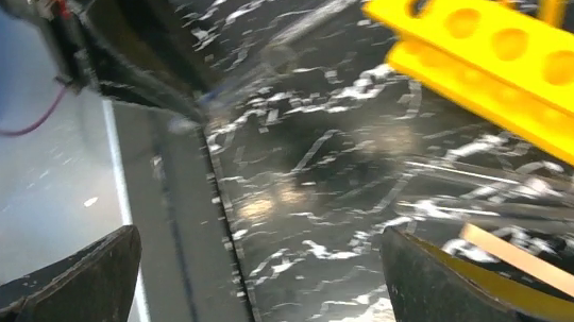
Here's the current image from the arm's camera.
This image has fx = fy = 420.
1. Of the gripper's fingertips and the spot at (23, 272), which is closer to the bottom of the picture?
the spot at (23, 272)
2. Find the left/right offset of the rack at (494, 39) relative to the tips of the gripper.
right: 14.4 cm
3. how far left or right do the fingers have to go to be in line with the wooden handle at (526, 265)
right: 18.8 cm
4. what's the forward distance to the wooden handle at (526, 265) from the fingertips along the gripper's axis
roughly 6.2 cm
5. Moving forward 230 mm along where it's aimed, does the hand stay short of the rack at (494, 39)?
no
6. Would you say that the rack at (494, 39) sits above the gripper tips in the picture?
yes
